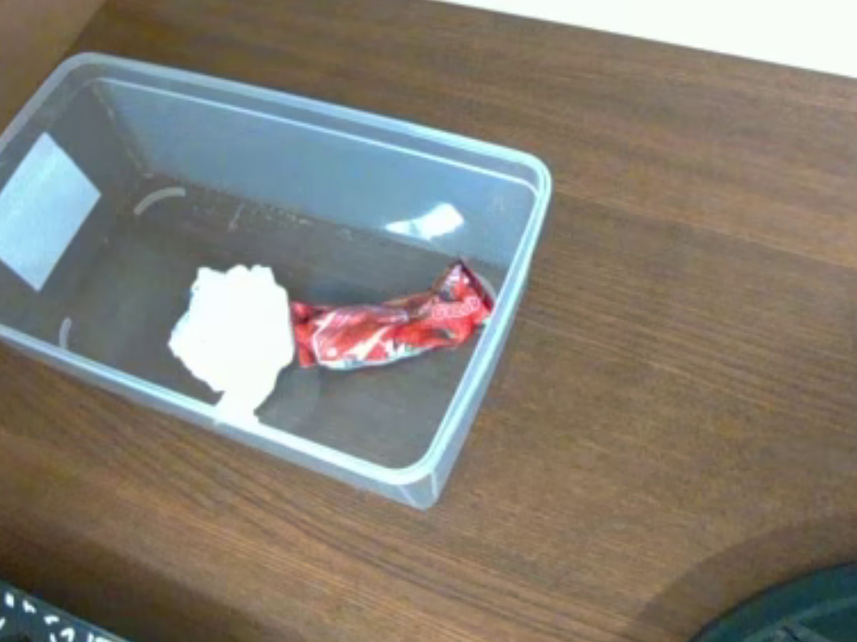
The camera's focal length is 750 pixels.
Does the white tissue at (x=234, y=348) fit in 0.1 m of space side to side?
Yes.
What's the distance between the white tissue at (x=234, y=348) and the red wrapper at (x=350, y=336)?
0.071 m.
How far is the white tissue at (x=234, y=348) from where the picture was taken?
0.444 m.
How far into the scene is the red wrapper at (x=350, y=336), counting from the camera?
0.434 m.
